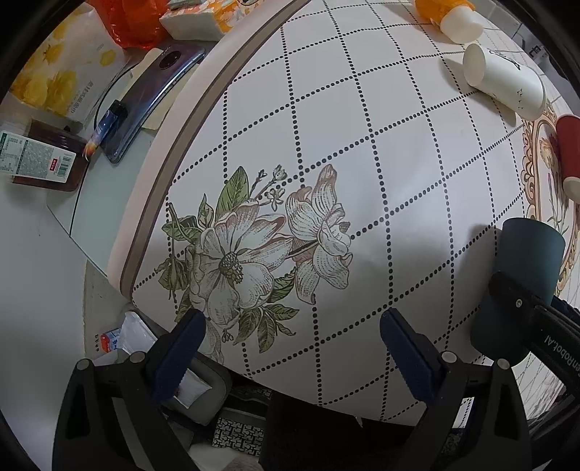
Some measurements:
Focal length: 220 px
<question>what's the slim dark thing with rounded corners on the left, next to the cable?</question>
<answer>A phone</answer>
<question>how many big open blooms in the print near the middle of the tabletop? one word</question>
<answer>Two</answer>
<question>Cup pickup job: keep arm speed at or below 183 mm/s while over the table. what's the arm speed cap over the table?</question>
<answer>The arm speed cap is 183 mm/s.</answer>
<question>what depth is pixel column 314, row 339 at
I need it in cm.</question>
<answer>16.2 cm.</answer>
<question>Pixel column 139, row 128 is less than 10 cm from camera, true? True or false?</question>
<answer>False.</answer>
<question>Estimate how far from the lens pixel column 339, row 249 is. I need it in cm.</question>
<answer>15.7 cm.</answer>
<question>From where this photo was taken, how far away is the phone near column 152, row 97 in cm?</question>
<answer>16.6 cm.</answer>
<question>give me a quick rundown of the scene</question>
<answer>A rounded table with a white, dotted-line and floral surface fills most of the view, with a white cup lying on its side and dark grey cup-like items near the right edge. Black gripper parts come in from the bottom and right. Off the table on the left are a brown container with a label, some packaging and a few small items.</answer>
